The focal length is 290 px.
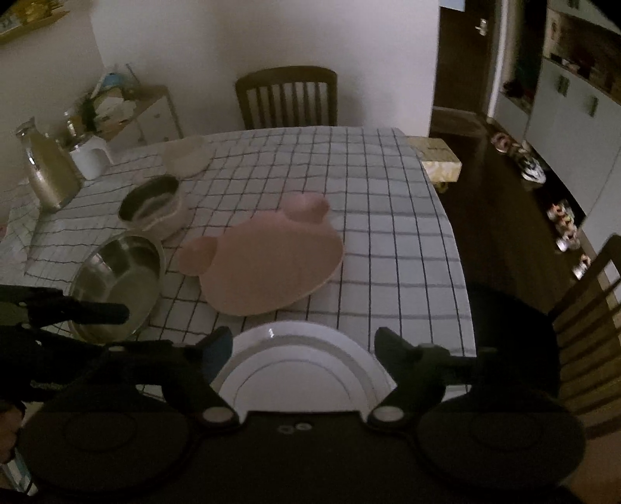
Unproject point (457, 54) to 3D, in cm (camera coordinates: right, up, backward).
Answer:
(150.4, 207.0, -198.4)

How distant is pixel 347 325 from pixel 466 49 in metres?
3.113

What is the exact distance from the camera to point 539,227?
139.9 cm

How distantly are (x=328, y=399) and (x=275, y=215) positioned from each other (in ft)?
0.906

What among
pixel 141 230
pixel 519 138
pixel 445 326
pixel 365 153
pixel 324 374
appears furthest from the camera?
pixel 519 138

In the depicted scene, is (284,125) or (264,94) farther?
(284,125)

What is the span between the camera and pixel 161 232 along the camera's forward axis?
42.5cm

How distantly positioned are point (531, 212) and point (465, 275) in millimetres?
883

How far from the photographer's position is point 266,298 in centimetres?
36.7

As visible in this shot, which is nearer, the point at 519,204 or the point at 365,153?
the point at 365,153

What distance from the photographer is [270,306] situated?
1.112ft

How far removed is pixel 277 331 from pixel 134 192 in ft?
1.268

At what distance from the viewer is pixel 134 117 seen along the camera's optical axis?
964mm

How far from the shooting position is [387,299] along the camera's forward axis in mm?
359

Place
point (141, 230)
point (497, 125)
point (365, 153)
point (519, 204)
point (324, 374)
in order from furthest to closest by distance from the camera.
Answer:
point (497, 125)
point (519, 204)
point (365, 153)
point (141, 230)
point (324, 374)

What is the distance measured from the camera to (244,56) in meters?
1.042

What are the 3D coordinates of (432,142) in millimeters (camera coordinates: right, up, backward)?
(634, 602, -1247)

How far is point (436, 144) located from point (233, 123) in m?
1.028

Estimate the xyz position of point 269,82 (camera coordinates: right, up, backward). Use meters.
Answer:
(-0.162, 0.816, -1.108)

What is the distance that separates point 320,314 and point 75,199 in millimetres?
779

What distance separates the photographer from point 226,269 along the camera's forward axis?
1.306 ft

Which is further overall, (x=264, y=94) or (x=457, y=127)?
(x=457, y=127)

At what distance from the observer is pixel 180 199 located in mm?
426
